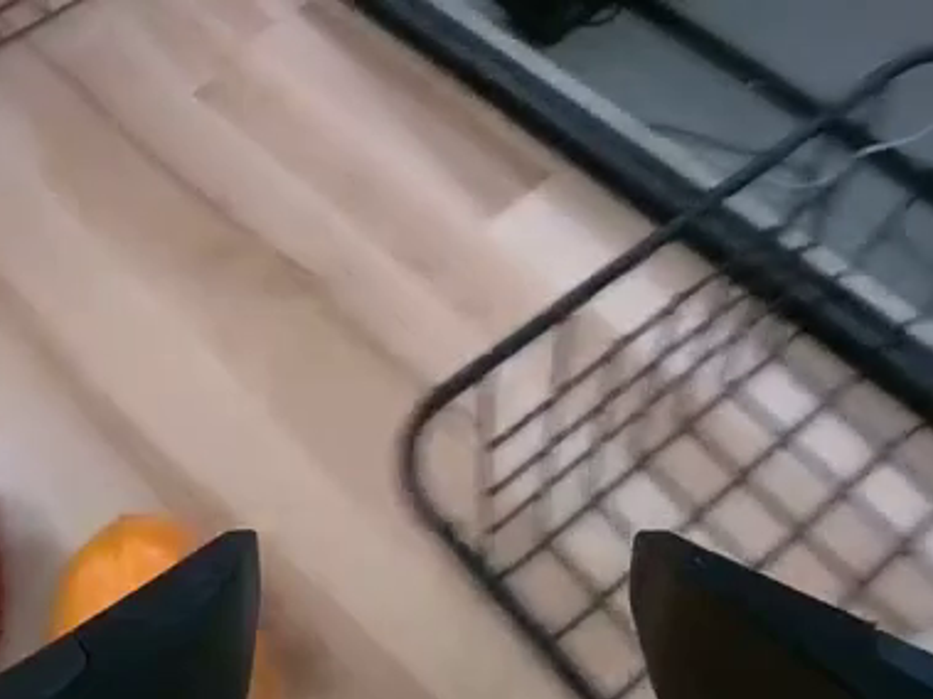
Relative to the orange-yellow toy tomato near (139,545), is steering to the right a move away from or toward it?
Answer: Away from
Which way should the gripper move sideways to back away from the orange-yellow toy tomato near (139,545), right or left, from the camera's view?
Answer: Right
